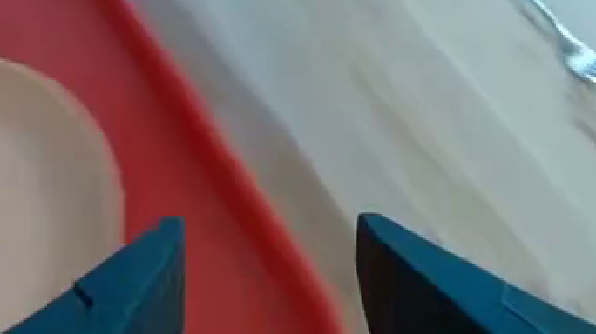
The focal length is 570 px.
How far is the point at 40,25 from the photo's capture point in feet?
1.347

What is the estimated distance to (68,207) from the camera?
0.354 meters

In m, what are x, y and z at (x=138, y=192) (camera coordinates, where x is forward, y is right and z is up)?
(0.374, -0.108, -0.017)

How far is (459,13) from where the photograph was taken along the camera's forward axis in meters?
0.453

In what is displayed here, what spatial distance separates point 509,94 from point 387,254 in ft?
1.220

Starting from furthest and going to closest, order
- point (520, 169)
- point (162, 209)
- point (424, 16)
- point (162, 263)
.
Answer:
point (424, 16), point (520, 169), point (162, 209), point (162, 263)

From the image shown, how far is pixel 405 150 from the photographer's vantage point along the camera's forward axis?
407mm

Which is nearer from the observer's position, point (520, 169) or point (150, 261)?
point (150, 261)

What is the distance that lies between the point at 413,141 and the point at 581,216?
0.117m

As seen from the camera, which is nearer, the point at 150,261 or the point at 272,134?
the point at 150,261

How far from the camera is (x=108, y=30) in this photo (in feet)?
1.361

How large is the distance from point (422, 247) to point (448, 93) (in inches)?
13.83

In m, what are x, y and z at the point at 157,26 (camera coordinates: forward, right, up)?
(0.423, -0.109, 0.108)

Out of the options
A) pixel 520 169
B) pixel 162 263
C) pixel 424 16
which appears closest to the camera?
pixel 162 263

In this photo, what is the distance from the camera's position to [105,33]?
0.413 m

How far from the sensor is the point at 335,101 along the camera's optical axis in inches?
16.35

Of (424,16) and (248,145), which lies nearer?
(248,145)

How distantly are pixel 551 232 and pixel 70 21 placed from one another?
37.3 cm

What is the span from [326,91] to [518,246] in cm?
16.3

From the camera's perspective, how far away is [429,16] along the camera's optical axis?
450 millimetres

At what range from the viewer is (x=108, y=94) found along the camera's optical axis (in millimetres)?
396

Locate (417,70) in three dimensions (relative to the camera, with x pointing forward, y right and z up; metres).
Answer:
(0.431, 0.086, 0.072)

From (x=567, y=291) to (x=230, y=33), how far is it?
0.287m
